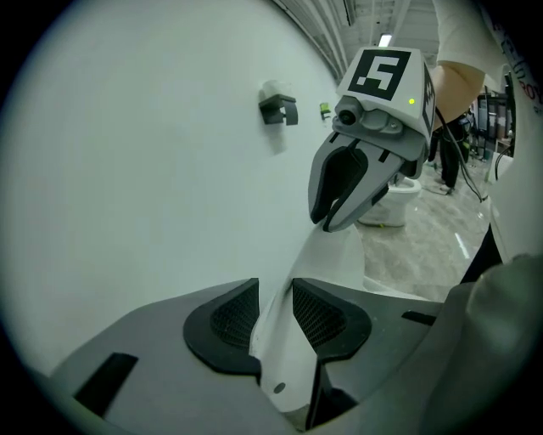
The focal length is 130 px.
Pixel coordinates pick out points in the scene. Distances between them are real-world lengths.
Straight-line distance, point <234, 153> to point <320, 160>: 0.347 meters.
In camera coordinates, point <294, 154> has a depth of 0.727 meters.
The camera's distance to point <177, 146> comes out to 0.254 meters.
